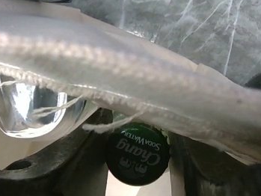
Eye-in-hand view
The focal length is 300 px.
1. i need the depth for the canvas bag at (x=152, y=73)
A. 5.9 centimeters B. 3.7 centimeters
A.
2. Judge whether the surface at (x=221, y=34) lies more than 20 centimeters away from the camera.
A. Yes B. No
A.
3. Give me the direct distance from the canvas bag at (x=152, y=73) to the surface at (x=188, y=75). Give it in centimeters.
0.8 centimeters
